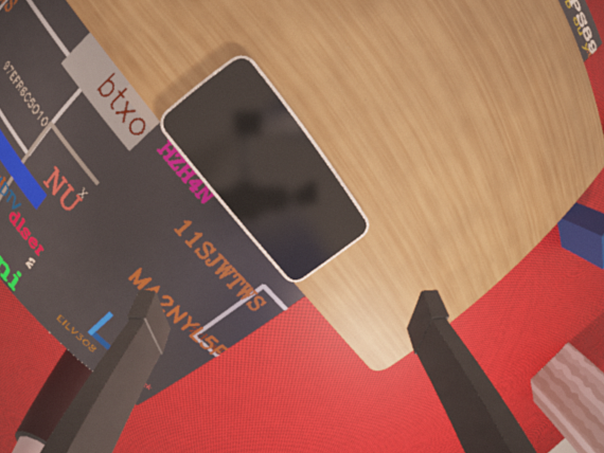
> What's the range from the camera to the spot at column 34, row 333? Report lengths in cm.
85.2 centimeters
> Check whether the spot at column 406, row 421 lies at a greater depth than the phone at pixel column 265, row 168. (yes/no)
yes
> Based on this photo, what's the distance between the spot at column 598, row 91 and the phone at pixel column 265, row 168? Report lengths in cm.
167.3 centimeters
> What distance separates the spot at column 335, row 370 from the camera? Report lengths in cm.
108.9 centimeters
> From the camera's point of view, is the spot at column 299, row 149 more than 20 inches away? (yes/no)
no
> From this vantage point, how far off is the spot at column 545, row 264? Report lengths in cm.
113.2 centimeters
